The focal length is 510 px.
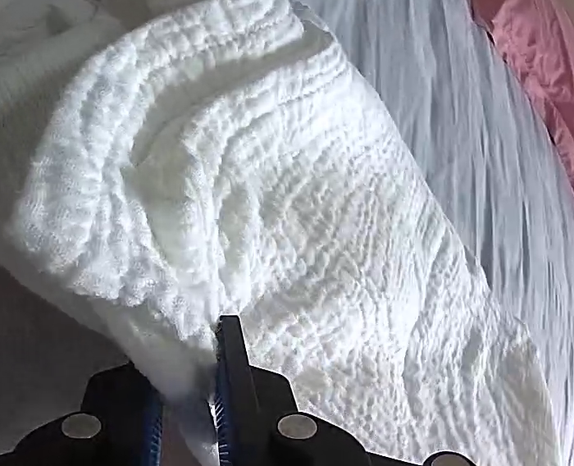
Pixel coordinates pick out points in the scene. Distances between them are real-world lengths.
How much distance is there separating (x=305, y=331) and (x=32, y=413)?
0.088 meters

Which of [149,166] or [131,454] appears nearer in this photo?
[131,454]

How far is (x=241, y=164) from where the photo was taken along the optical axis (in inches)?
5.57

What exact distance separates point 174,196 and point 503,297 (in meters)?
0.388

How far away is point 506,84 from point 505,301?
0.367m

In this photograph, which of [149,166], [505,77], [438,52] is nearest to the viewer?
[149,166]

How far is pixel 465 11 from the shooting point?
0.609 m

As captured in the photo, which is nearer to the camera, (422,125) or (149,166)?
(149,166)

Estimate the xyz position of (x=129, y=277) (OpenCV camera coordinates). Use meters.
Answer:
(-0.035, 0.010, 0.109)

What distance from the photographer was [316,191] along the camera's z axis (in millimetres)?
170

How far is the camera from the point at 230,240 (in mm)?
139

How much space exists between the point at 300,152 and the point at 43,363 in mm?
103

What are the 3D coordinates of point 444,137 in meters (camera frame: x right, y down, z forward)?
(0.133, -0.076, 0.402)

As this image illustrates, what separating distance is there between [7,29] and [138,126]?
6.7 centimetres

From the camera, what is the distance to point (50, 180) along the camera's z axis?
0.101m

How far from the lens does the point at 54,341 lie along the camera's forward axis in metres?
0.136

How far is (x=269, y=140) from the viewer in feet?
0.494

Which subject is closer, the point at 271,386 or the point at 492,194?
the point at 271,386

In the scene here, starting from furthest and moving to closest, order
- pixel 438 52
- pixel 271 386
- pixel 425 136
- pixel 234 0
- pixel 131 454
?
1. pixel 438 52
2. pixel 425 136
3. pixel 234 0
4. pixel 271 386
5. pixel 131 454

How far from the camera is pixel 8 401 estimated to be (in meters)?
0.121

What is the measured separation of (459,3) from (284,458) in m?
0.664

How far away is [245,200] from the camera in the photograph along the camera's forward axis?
0.466ft

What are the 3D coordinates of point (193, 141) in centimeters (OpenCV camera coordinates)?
(-2.4, -2.4, 12.8)
